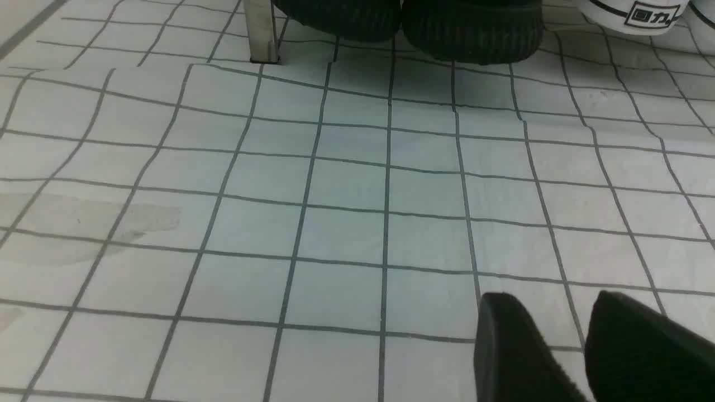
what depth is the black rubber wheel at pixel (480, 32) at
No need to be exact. 34 cm.
